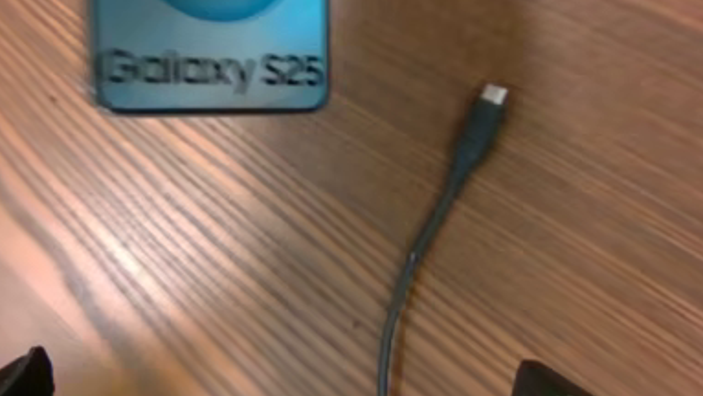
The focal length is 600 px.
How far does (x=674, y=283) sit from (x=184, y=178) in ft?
0.67

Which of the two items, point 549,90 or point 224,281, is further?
point 224,281

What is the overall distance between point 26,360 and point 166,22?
96 millimetres

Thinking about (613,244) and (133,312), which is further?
(133,312)

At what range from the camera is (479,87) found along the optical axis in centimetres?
23.5

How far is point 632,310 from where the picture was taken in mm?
221

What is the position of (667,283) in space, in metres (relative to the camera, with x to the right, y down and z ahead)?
(0.106, 0.029, 0.217)

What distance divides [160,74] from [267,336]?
15.5cm

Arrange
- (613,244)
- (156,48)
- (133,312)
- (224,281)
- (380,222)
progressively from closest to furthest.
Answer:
1. (156,48)
2. (613,244)
3. (380,222)
4. (224,281)
5. (133,312)

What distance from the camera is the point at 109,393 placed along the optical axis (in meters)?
0.31

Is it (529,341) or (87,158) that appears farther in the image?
(87,158)

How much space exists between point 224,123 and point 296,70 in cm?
11.3

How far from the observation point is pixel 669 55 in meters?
0.21

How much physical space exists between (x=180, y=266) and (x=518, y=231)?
0.515 feet

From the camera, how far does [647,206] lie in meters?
0.22

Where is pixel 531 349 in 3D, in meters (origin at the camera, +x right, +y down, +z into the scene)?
(0.066, 0.056, 0.233)

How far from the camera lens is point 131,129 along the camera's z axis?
294 millimetres

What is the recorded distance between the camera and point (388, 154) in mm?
248

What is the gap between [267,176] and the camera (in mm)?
268

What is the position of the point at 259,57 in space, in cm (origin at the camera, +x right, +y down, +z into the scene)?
(-2.6, -4.0, 16.5)

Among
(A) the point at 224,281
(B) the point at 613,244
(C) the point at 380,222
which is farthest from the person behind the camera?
(A) the point at 224,281

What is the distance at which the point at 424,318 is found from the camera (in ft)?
0.81

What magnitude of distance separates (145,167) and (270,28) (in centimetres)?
15.5
